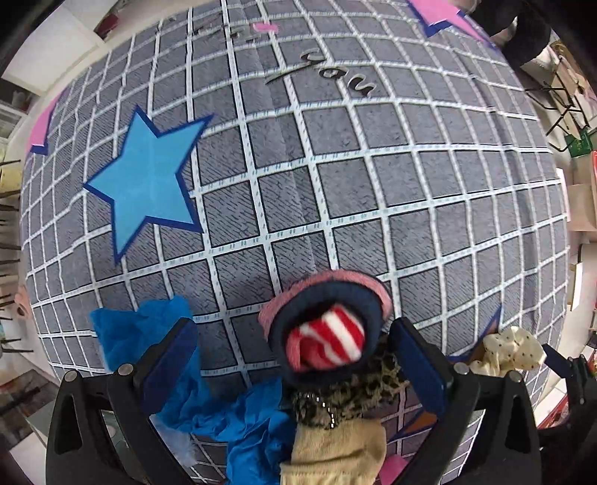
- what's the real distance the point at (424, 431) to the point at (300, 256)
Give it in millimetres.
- 231 millimetres or so.
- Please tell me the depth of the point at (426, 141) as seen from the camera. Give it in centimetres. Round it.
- Looks like 14 centimetres.
